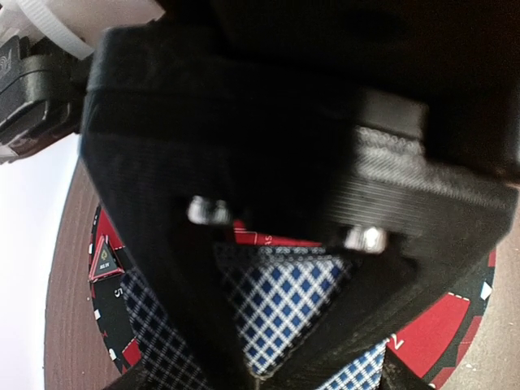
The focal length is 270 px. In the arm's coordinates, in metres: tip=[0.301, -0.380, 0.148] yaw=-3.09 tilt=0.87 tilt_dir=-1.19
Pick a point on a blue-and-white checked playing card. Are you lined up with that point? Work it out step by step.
Blue-and-white checked playing card: pixel (284, 309)
Where the gripper would land, going straight down: (270, 344)
Error right in the picture: about 0.020 m
Error up in the picture: about 0.013 m
Picture right, in the arm's axes = (cos(yaw), sin(yaw)) = (cos(-3.09), sin(-3.09)) = (-0.999, -0.052)
Picture up, in the arm's axes = (-sin(yaw), cos(yaw)) = (0.052, -0.999)
Move = error right * picture right + error up * picture up = 0.020 * (-0.999, -0.052) + 0.013 * (0.052, -0.999) = (-0.019, -0.014) m
New position = tip + move = (0.301, -0.380) + (-0.019, -0.014) = (0.282, -0.394) m
Length of the move = sqrt((-0.019)^2 + (-0.014)^2) = 0.024 m
Lined up (within 0.02 m)? 0.024 >= 0.02, so no
